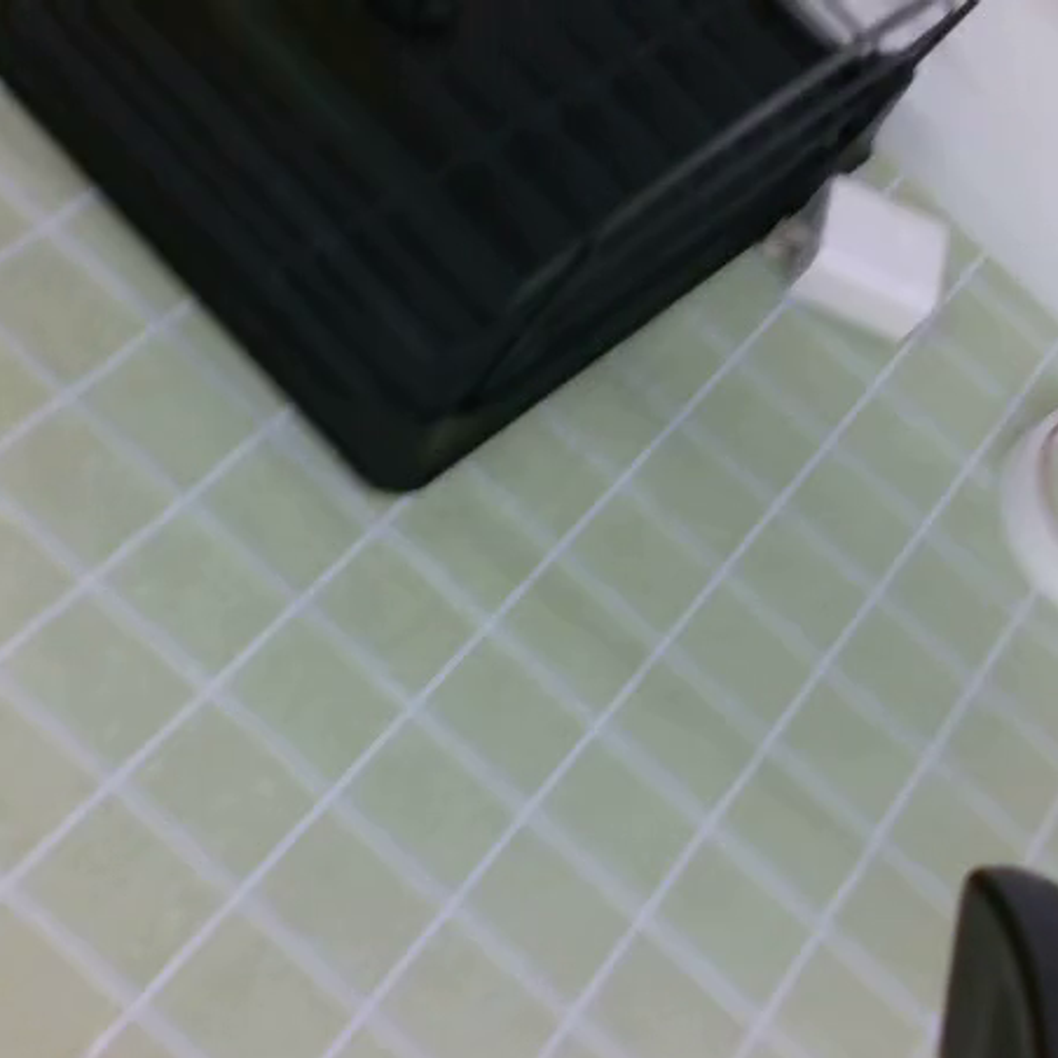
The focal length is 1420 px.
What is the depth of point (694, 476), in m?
0.523
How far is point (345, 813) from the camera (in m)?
0.428
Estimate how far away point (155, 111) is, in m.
0.461
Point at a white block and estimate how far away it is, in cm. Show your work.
Location: (871, 258)
Edges: (811, 233), (941, 286)
Size in the image = √((941 − 811)² + (286 − 233)²) = 140 px
Real size ≈ 5.8 cm
Depth = focal length × real size / size in the image = 1420 × 5.8 / 140 = 58.8 cm
